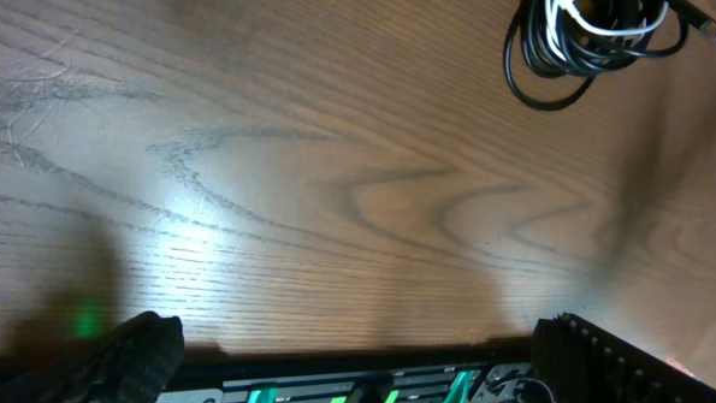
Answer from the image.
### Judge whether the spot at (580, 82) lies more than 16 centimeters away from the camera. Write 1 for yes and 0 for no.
1

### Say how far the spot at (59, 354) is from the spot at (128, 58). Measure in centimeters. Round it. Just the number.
20

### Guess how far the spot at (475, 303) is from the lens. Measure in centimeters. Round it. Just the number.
42

